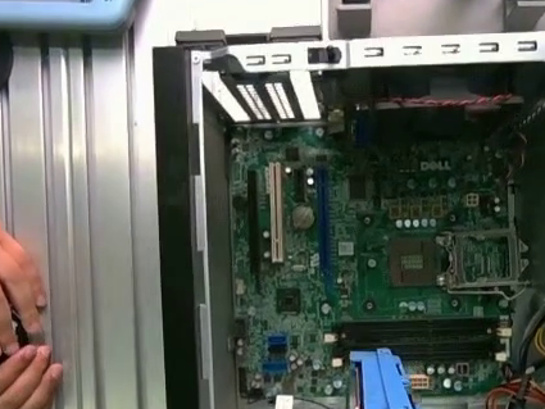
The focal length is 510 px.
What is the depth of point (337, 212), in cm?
44.7
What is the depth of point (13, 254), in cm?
44.6
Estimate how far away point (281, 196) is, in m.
0.434
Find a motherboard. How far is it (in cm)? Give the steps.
Pixel: (368, 248)
Endpoints: (235, 263), (518, 258)
Size in the image = sqrt((518 - 235)^2 + (263 - 258)^2) = 283 px
Actual size ≈ 24.3 cm
Depth = focal length * actual size / size in the image = 510 * 24.3 / 283 = 43.8 cm
